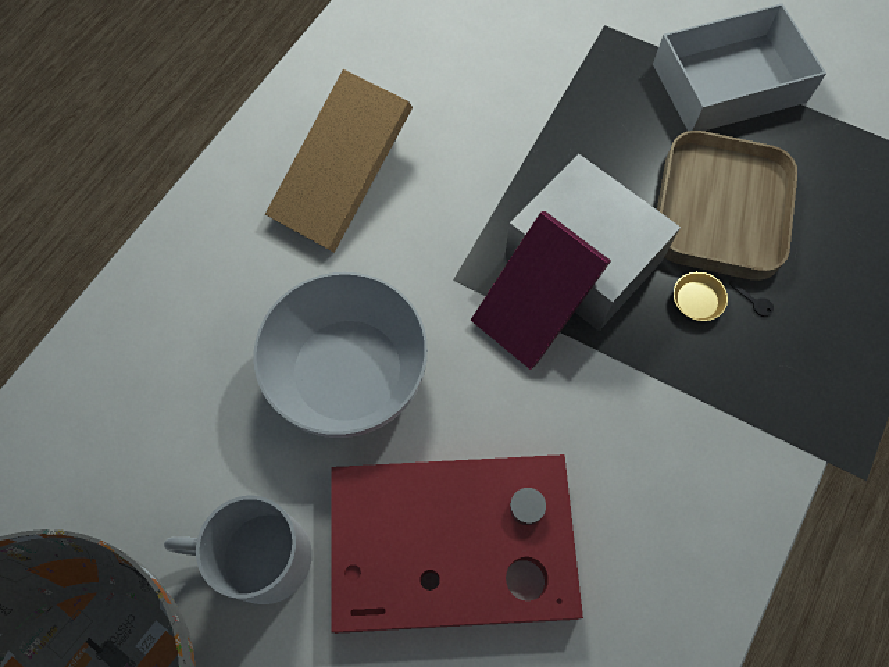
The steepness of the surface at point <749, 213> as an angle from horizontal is 0°.
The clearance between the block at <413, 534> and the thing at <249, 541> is 2 cm.
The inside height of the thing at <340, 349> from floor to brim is 5 cm.
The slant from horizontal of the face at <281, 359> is 51°.
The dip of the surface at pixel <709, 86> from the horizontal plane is 0°.
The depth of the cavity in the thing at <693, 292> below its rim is 1 cm.
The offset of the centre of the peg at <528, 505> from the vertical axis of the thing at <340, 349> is 22 cm.
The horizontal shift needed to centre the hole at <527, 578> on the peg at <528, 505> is 6 cm.
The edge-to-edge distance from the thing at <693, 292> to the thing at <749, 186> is 1 cm.
